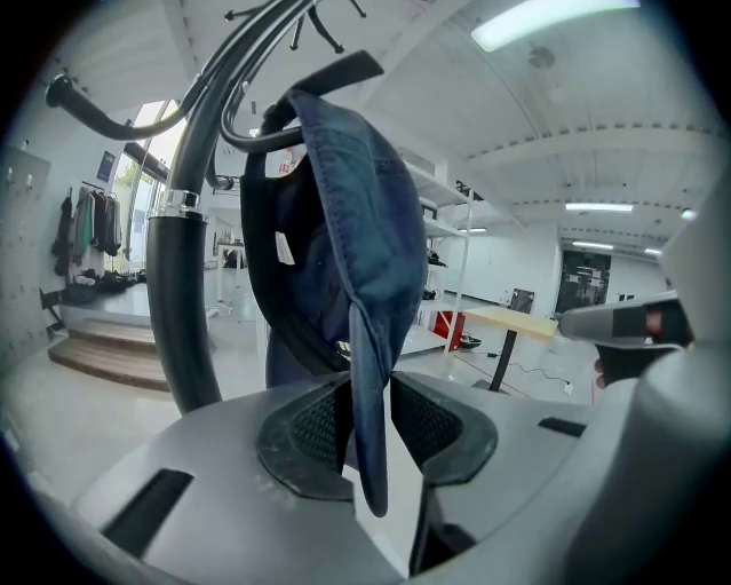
distance between pixel (443,173) and pixel (479,253) (m): 3.73
direct distance pixel (221,204)–pixel (435,313) (m): 7.76
distance from camera to pixel (489,208) (m): 3.76
depth reading for pixel (221,204) (m): 4.94
distant one of pixel (435,313), pixel (519,250): pixel (519,250)
range pixel (519,250) to pixel (450,163) (m): 3.61
